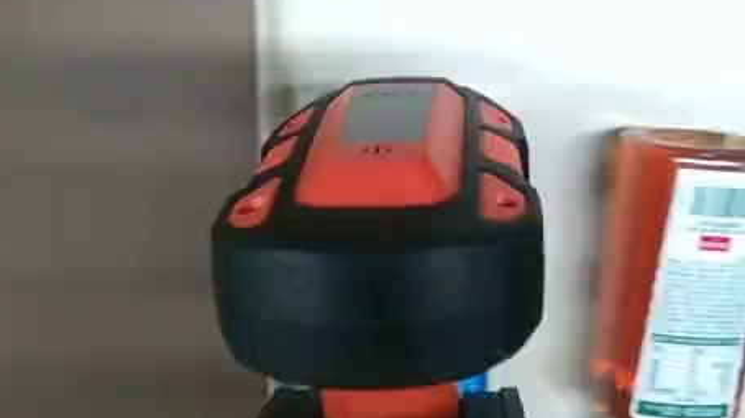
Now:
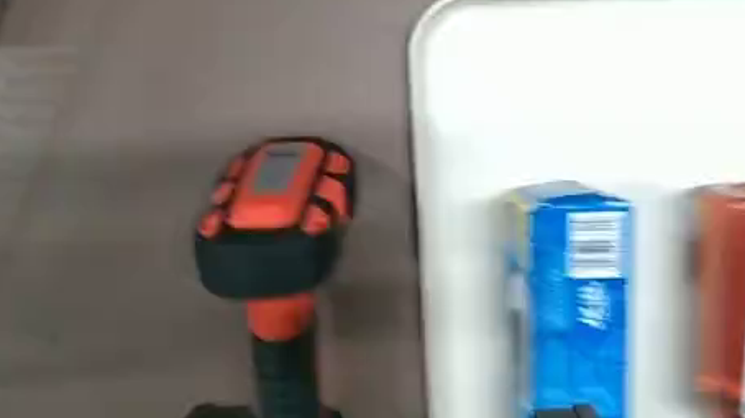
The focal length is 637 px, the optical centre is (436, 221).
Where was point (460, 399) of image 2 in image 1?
hidden
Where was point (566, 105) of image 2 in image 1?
[459, 6]
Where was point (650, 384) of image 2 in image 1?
[535, 362]
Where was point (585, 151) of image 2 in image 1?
[478, 69]
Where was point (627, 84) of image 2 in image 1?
out of view
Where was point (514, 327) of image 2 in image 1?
hidden
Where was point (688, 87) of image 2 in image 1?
out of view
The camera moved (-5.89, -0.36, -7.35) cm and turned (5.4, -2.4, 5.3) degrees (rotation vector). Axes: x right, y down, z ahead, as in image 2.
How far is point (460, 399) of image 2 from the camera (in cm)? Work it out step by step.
In image 1: hidden, so can't triangulate
Depth by eye ~ 39.1 cm
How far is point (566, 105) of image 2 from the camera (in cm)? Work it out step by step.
In image 1: (459, 6)
Lens distortion: small
Without the rotation = (459, 6) rotated by (-5.4, 2.4, -5.3) degrees = (468, 68)
Shift in x = 468 - 566 = -98 px
Pixels from centre = 468 - 436 = 32 px
Depth = (focal length * move right - pixels from centre * move ahead) / shift = (637 * (-5.89) - 32 * (-7.35)) / (-98) = (-3751.93 - (-235.2)) / (-98) = -3516.73 / (-98) = 35.9 cm
